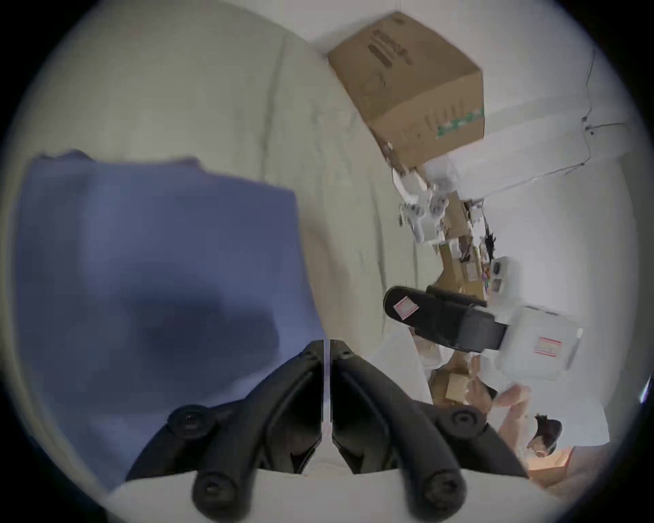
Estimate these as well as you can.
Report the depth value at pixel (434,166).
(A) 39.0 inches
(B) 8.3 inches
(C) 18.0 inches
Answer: A
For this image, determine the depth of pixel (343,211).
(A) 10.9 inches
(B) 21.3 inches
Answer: A
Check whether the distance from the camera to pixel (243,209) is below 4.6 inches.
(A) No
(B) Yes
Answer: A
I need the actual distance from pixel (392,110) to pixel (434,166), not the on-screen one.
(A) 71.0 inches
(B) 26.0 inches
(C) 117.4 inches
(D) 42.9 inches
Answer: B
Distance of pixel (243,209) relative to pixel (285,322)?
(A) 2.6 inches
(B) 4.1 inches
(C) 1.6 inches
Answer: B
